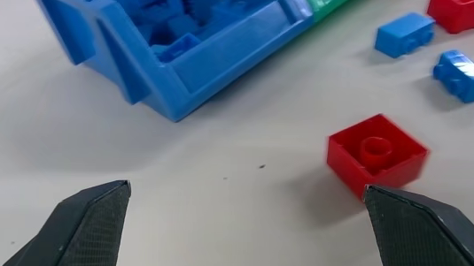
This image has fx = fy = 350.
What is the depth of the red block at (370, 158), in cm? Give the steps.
Actual size ≈ 3.7 cm
Endpoints: (337, 175), (412, 138)
Apparent size = √((412 − 337)² + (175 − 138)²) = 84 px
Distance from the camera = focal length × actual size ÷ apparent size = 350 × 3.7 ÷ 84 = 15.4 cm
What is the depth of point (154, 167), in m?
0.20
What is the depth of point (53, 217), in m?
0.07
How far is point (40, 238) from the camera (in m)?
0.07
